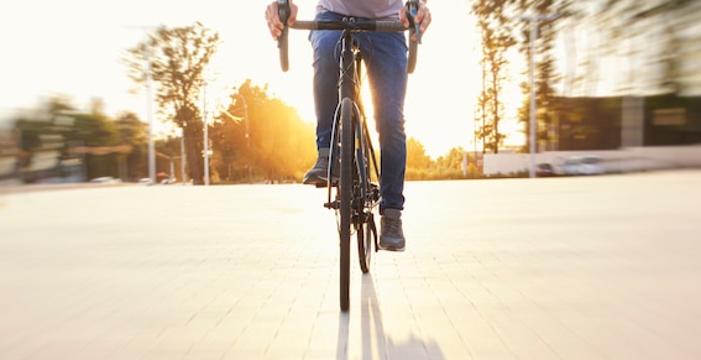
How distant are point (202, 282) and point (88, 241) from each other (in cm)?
331

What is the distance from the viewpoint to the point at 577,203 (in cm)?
1354

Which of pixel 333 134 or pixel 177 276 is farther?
pixel 177 276

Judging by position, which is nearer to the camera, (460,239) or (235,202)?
(460,239)

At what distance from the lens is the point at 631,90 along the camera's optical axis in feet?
5.13

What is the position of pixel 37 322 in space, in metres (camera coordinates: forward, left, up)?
(4.05, 1.62, -0.74)

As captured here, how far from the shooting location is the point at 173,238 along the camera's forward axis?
8.11 meters

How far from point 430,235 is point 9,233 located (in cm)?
511

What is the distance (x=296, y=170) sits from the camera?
7589cm

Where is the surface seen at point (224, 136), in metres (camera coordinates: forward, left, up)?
(70.15, 11.27, 3.87)

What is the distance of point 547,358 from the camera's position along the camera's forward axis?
320 centimetres

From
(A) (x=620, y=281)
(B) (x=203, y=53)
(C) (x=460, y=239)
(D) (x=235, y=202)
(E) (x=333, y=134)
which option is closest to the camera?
(E) (x=333, y=134)

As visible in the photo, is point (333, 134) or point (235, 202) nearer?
point (333, 134)

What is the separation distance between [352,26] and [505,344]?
1796 mm

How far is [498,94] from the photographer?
2.22 metres

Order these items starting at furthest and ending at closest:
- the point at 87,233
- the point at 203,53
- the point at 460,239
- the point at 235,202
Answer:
1. the point at 203,53
2. the point at 235,202
3. the point at 87,233
4. the point at 460,239

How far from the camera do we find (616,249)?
677cm

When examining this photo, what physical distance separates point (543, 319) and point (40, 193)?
22487 mm

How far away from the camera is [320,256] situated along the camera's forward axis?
637 cm

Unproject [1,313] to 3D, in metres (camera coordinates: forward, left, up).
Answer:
(4.32, 1.92, -0.74)

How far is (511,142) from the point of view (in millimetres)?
2350

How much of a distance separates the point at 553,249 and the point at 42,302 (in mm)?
4131

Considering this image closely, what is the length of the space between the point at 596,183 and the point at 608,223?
15.6 metres
